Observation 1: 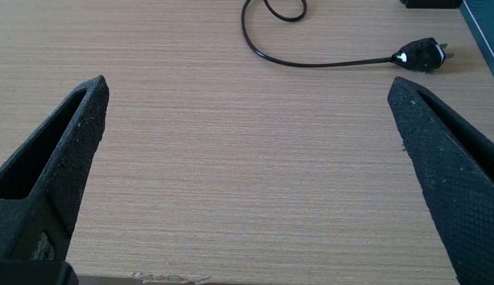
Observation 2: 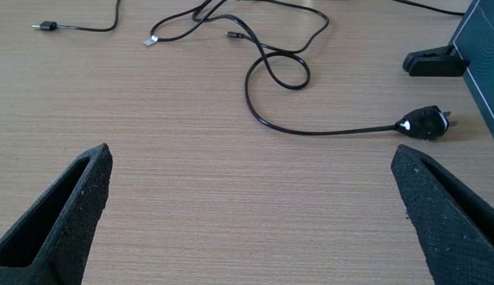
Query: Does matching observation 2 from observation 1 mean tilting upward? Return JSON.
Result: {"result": "yes"}
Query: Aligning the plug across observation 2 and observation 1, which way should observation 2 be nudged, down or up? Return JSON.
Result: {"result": "up"}
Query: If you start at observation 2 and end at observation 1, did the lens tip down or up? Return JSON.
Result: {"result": "down"}
